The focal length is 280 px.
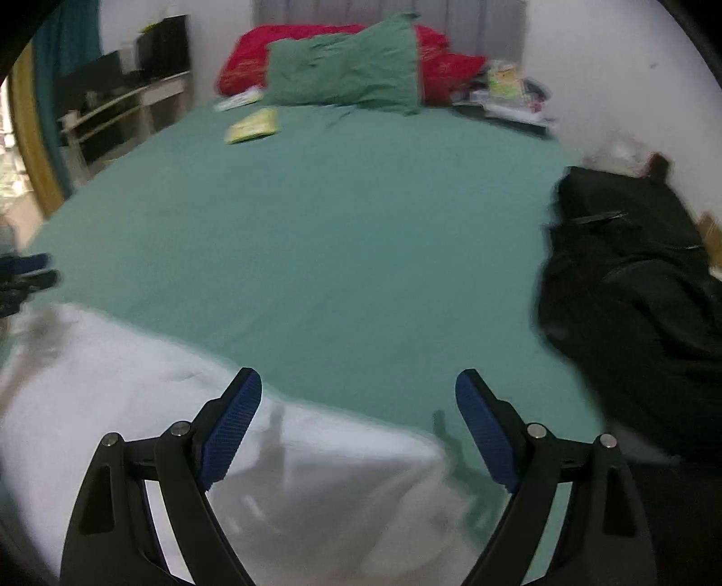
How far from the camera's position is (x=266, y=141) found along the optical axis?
51.6cm

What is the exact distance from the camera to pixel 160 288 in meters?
0.239

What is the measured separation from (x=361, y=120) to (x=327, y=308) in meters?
0.629

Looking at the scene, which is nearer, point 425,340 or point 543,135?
point 425,340

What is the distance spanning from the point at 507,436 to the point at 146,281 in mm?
339

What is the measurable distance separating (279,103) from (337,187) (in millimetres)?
723

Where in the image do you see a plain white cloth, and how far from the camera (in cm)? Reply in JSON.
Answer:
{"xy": [136, 383], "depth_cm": 16.2}

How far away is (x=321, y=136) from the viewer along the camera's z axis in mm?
524

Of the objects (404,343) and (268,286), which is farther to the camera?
(268,286)

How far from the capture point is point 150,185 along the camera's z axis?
1.343ft

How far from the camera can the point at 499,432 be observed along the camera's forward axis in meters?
0.072

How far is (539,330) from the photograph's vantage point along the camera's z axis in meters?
0.221

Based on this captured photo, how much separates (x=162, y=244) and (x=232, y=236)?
103 mm

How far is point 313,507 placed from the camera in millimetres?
129

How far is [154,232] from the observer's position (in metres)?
0.302

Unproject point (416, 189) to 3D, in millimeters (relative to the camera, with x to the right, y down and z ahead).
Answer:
(83, -159, 373)

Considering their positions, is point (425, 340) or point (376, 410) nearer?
point (376, 410)

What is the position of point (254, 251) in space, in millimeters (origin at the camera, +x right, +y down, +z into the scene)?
(-110, -51, 276)
